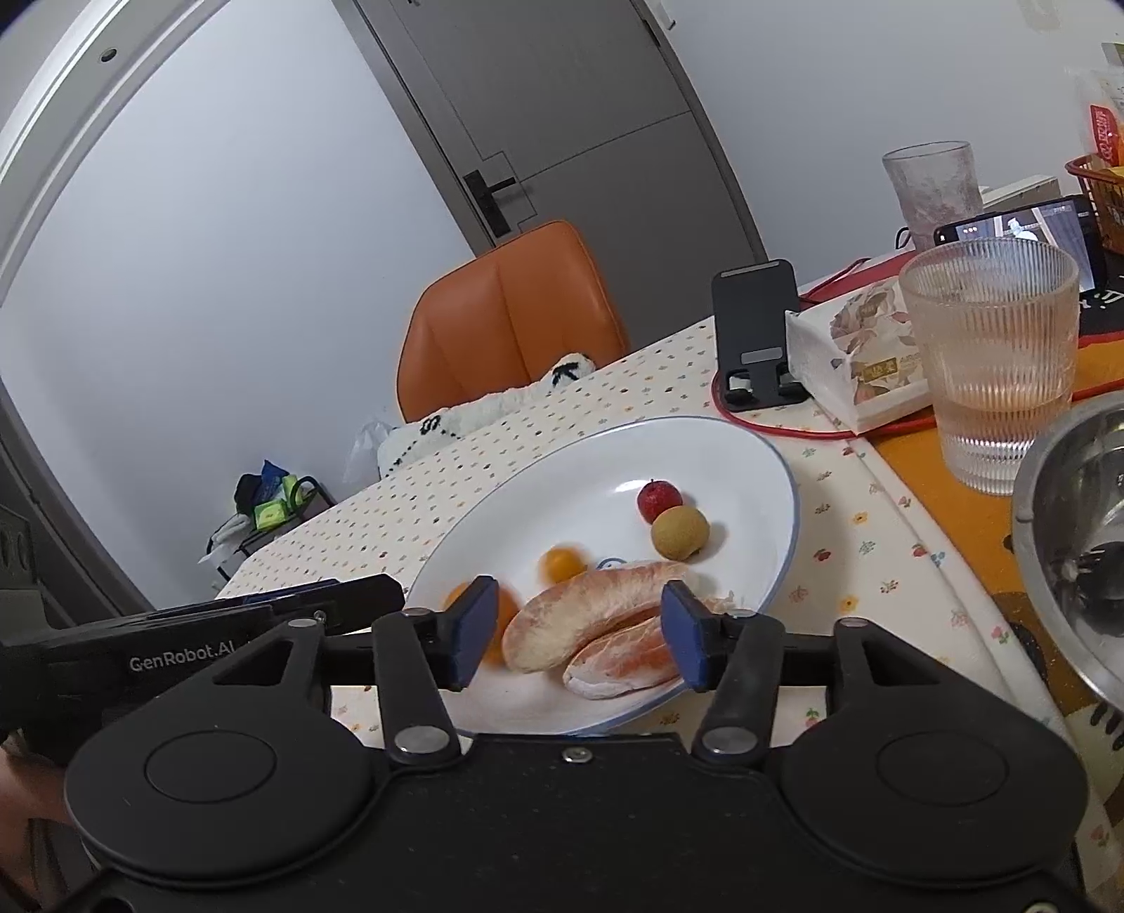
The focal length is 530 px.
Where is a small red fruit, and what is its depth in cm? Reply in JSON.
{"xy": [657, 496], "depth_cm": 26.8}
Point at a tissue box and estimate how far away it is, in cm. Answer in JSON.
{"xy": [852, 350], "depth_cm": 23.0}
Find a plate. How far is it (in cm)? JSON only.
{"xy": [575, 496], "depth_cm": 31.6}
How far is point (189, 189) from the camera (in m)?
1.346
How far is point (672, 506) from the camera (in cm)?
26.8
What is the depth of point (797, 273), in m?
1.406
